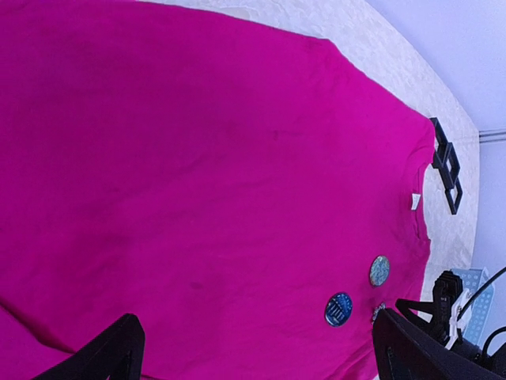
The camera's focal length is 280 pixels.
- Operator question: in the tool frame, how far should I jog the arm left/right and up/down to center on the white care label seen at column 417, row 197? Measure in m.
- 0.253 metres to the right, 0.084 metres down
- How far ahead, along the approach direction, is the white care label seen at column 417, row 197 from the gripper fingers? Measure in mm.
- about 272 millimetres
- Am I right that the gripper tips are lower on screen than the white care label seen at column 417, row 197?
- yes
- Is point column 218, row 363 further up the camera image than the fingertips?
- no
